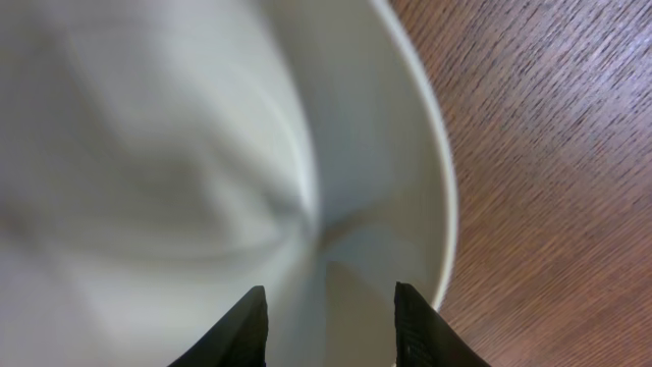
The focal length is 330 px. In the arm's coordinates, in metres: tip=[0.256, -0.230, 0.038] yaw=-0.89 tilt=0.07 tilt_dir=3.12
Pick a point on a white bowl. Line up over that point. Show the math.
White bowl: pixel (281, 80)
Going straight down, the gripper lands at: (328, 219)
Offset right in the picture ≈ -0.016 m
Offset up in the picture ≈ 0.054 m
Picture right, in the arm's axes = (cos(yaw), sin(yaw)) = (cos(-0.89), sin(-0.89)) = (0.629, -0.777)
Picture up, in the arm's axes = (-sin(yaw), cos(yaw)) = (0.777, 0.629)
Move = offset right × picture right + offset up × picture up = -0.016 × (0.629, -0.777) + 0.054 × (0.777, 0.629) = (0.032, 0.046) m
Target = tip + move = (0.256, -0.230) + (0.032, 0.046) = (0.288, -0.184) m
Distance to move = √(0.032² + 0.046²) = 0.056 m
Lined up before moving (within 0.02 m)? 0.056 ≥ 0.02, so no
